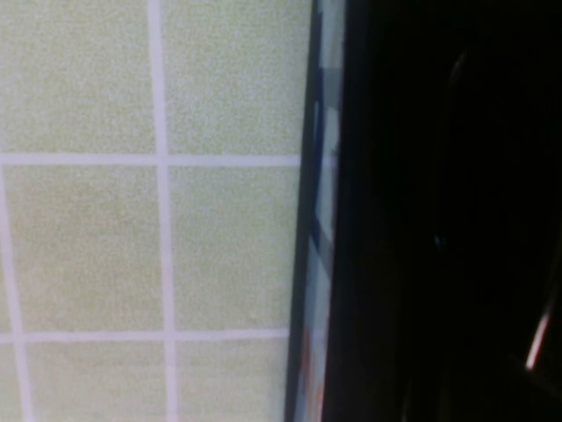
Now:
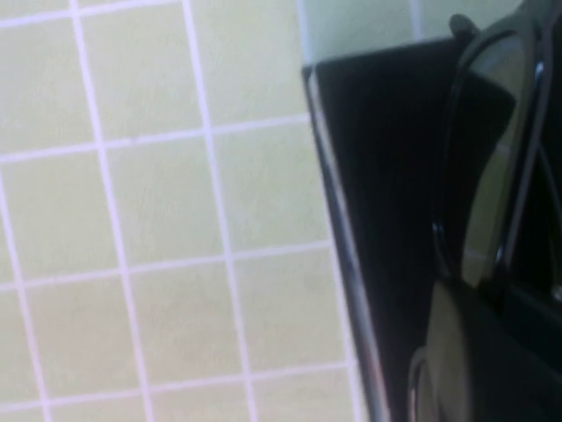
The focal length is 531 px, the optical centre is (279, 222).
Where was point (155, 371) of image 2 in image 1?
[35, 313]
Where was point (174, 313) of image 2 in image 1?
[69, 233]
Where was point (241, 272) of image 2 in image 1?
[178, 186]
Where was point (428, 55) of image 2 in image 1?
out of view
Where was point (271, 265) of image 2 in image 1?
[225, 182]
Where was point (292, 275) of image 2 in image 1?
[255, 202]
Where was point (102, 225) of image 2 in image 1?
out of view
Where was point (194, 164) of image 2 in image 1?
[121, 3]
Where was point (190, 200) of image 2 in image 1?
[109, 62]
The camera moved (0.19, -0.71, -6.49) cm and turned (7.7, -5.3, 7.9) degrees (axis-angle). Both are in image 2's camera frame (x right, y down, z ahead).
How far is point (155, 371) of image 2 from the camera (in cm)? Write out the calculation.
Same point in image 1: (35, 313)
Lens distortion: small
Without the rotation = (35, 313) rotated by (-7.7, 5.3, -7.9) degrees = (104, 414)
Parallax in x = 104 - 155 = -51 px
Pixels from centre = 104 - 279 = -175 px
Depth = (focal length * move right - pixels from centre * move ahead) / parallax = (531 * 0.19 - (-175) * (-6.49)) / (-51) = (100.89 - 1135.75) / (-51) = -1034.86 / (-51) = 20.3 cm
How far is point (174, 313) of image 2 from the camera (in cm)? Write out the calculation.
Same point in image 1: (69, 233)
Lens distortion: small
Without the rotation = (69, 233) rotated by (-7.7, 5.3, -7.9) degrees = (129, 329)
Parallax in x = 129 - 174 = -45 px
Pixels from centre = 129 - 279 = -150 px
Depth = (focal length * move right - pixels from centre * move ahead) / parallax = (531 * 0.19 - (-150) * (-6.49)) / (-45) = (100.89 - 973.5) / (-45) = -872.61 / (-45) = 19.4 cm
